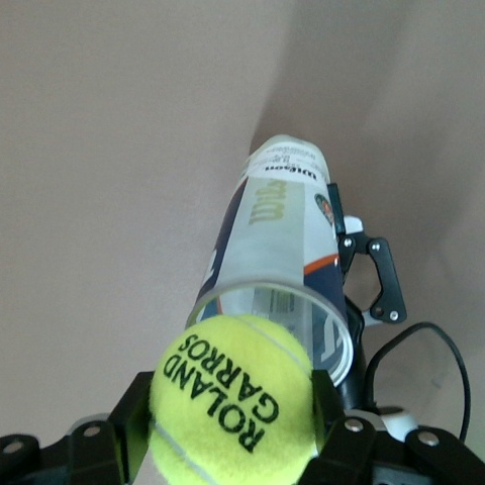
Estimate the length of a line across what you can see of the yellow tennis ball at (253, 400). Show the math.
Physical span ≈ 5.6 cm
Edges: (150, 400), (312, 400)
Span in pixels = 312 − 150 = 162 px
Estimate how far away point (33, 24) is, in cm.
30.3
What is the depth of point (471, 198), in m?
0.353
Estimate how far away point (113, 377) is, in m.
0.494
